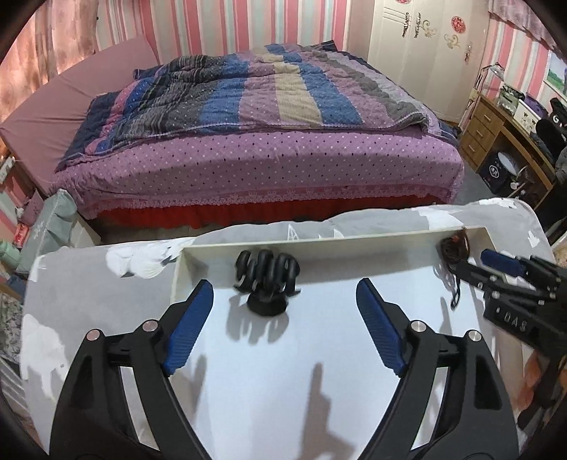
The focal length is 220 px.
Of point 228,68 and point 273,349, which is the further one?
point 228,68

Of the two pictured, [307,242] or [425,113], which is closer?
[307,242]

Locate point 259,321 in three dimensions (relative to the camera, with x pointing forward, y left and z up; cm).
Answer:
(16.1, 1.8, -7.5)

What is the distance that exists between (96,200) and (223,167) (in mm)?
673

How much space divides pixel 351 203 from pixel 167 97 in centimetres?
114.6

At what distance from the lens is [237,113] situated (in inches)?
30.28

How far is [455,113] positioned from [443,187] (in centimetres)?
207.2

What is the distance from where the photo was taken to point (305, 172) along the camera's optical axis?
31.96 inches

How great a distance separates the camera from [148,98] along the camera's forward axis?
3.106 ft

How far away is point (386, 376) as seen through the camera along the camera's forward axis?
0.435ft

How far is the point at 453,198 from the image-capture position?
909 millimetres

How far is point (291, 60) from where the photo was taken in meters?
1.301

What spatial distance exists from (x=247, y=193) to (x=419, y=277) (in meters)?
0.764

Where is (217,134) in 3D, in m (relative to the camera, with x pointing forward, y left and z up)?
(0.762, 0.253, 0.351)

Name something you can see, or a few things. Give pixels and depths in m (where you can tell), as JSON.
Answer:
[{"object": "white tray", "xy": [319, 244], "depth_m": 0.168}, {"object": "wooden desk", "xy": [503, 131]}, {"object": "striped quilt", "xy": [255, 106], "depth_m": 0.797}]

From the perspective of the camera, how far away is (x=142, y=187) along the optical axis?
2.530 feet

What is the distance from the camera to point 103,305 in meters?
0.151

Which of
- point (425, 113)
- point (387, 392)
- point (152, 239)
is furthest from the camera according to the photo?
point (152, 239)
